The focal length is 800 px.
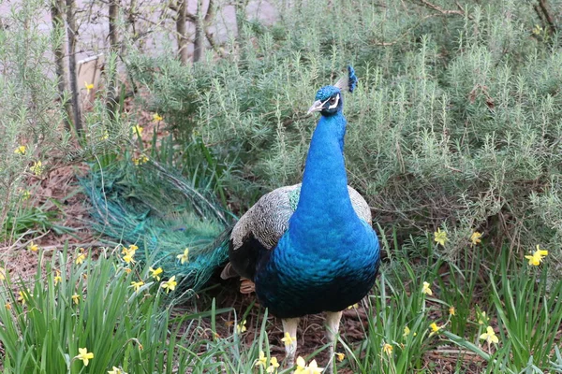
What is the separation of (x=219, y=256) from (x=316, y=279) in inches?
28.2

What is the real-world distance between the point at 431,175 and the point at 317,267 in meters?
0.66

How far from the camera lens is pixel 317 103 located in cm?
285

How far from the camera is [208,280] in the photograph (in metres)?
3.61

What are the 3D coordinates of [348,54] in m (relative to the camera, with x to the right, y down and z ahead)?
(0.35, -0.68, 4.10)

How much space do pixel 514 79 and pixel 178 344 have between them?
192cm

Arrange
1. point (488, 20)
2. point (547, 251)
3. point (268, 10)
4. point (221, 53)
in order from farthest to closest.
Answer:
point (268, 10) > point (221, 53) > point (488, 20) > point (547, 251)

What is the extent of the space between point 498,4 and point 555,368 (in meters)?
2.02

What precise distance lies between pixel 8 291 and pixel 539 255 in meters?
1.92

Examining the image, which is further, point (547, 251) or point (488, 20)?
point (488, 20)

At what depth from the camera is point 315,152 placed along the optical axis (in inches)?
115

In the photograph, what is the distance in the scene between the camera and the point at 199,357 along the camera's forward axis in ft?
9.16

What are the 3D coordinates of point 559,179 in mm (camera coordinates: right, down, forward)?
(1114, -28, 3195)

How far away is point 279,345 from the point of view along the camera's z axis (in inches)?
142

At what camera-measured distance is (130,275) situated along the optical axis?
2.86 metres

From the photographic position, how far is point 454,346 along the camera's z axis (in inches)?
127

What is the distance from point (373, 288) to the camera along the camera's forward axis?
11.9 feet

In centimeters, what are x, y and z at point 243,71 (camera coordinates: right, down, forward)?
(-20, -61, 424)

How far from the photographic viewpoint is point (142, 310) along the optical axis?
2932 mm

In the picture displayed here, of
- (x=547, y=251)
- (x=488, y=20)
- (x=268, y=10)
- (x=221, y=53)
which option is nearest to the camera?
(x=547, y=251)

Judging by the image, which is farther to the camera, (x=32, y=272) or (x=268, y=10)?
(x=268, y=10)

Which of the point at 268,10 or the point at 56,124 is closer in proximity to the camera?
the point at 56,124

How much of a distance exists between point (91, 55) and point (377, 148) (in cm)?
245
